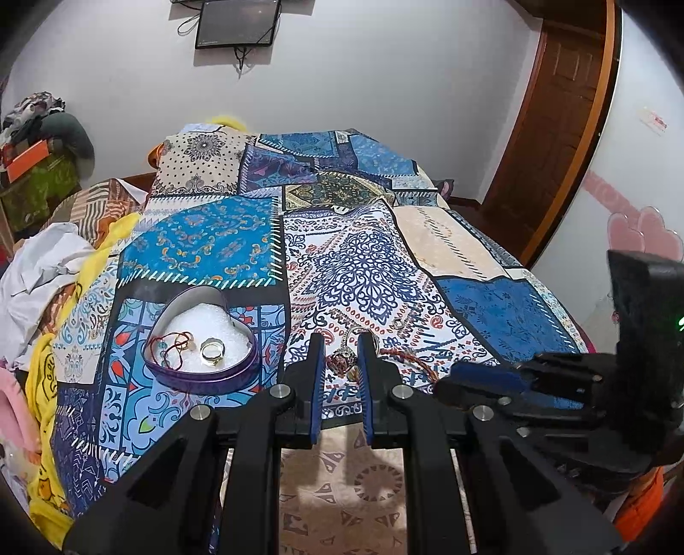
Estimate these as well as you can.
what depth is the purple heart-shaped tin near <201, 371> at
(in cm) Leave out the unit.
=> 17.6
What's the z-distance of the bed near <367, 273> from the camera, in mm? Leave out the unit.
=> 266
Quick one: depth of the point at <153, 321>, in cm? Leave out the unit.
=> 22.0
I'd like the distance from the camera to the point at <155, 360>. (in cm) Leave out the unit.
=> 17.1
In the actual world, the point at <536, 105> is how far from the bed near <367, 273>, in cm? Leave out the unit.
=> 221.6
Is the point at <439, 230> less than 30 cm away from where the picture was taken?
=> no
